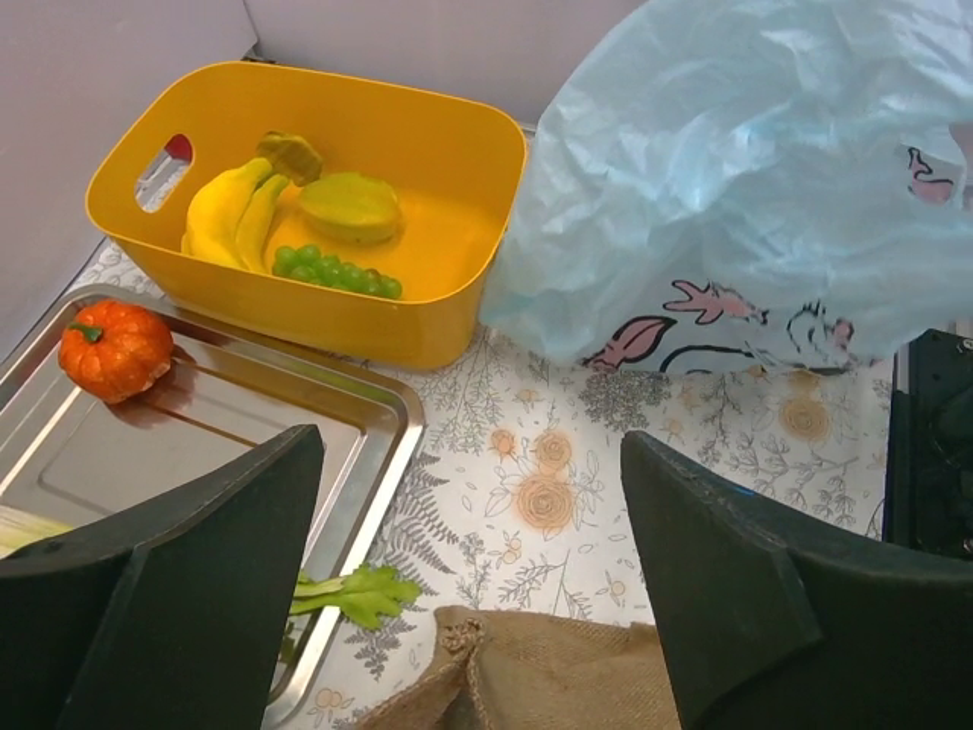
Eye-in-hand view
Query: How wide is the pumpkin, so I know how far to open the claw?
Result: My estimate is 7.5 centimeters.
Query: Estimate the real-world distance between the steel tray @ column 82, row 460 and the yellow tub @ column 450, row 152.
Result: My estimate is 39.1 centimeters.
